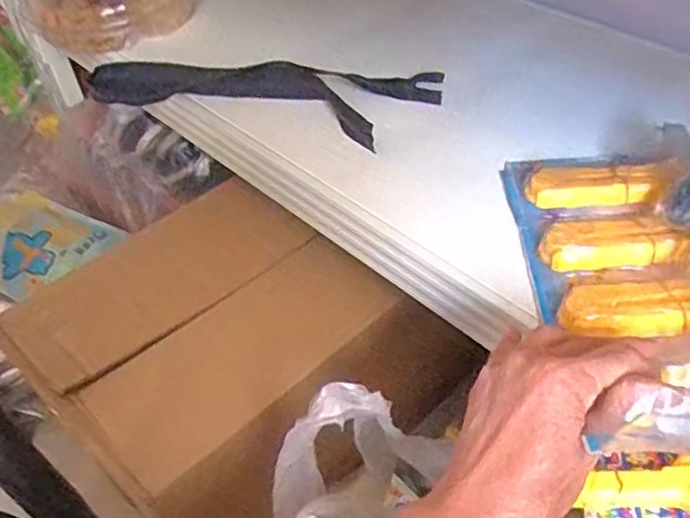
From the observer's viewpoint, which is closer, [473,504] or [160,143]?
[473,504]

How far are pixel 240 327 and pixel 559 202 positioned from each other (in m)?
0.305

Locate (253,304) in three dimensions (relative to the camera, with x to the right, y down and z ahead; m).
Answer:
(-0.087, 0.044, 0.637)

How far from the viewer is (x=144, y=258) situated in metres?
0.668

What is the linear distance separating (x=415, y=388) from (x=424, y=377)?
0.51 inches

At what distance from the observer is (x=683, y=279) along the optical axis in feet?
1.366

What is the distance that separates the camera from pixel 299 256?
0.672 meters

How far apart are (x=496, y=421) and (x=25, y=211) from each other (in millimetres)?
756

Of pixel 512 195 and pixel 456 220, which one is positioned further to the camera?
pixel 456 220

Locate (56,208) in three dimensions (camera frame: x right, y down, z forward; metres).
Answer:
(-0.387, -0.068, 0.898)

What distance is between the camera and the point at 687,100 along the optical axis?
24.15 inches

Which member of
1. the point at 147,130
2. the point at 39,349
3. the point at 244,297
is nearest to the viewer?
the point at 39,349

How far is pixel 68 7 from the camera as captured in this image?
0.717 metres

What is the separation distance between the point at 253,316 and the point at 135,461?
6.76 inches

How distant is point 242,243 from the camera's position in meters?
0.683

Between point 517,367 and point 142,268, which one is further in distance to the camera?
point 142,268

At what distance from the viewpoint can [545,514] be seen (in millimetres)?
288

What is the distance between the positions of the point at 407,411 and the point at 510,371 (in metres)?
0.287

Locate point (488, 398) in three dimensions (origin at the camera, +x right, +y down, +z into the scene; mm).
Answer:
(70, 68, 319)

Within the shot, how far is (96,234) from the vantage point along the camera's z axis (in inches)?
33.64

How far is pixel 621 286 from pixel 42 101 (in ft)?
3.135

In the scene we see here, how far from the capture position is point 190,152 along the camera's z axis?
75.8 centimetres

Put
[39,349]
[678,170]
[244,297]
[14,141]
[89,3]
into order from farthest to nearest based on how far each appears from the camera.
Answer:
[14,141] → [89,3] → [244,297] → [39,349] → [678,170]
